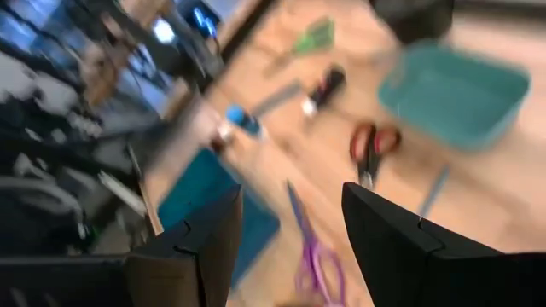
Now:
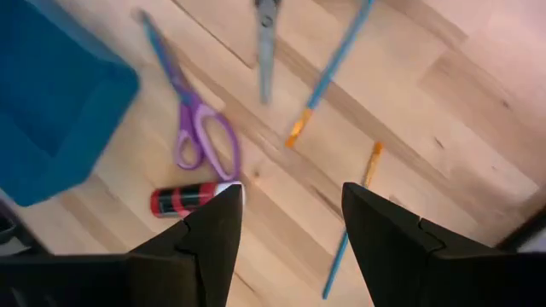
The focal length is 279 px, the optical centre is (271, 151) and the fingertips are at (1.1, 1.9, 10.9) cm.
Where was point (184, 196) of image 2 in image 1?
out of view
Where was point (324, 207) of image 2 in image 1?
out of view
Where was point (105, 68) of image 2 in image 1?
[262, 216]
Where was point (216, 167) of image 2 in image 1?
[325, 295]
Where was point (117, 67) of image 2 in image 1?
[268, 215]
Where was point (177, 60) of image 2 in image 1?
[305, 211]
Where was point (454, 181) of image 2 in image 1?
out of view
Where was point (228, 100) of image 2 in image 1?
[338, 243]
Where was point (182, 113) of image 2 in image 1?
[305, 248]
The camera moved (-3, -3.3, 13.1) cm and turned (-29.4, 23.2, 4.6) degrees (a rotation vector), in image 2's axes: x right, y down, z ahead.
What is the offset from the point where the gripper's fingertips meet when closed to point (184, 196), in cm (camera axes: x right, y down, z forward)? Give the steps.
Same point in image 1: out of view, so can't triangulate
Depth ~ 28.4 cm
Right of the camera = (x - centre x) * depth / focal length = (184 - 271) * 28.4 / 279 = -8.9 cm
Down from the camera = (y - centre y) * depth / focal length = (196 - 151) * 28.4 / 279 = 4.6 cm
From the fingertips = (right, down, depth) - fingertips = (-8.9, 4.6, 28.4) - (1.1, 1.9, 10.9) = (-10.0, 2.7, 17.5) cm
If I closed now, would that point be between the fingertips? no
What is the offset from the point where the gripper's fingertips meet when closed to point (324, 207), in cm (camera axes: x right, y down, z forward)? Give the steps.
Same point in image 1: out of view, so can't triangulate
Depth ~ 28.1 cm
Right of the camera = (x - centre x) * depth / focal length = (324 - 271) * 28.1 / 279 = 5.3 cm
Down from the camera = (y - centre y) * depth / focal length = (207 - 151) * 28.1 / 279 = 5.6 cm
From the fingertips = (right, down, depth) - fingertips = (5.3, 5.6, 28.1) - (1.1, 1.9, 10.9) = (4.2, 3.7, 17.2) cm
If I closed now, would that point be between the fingertips? no
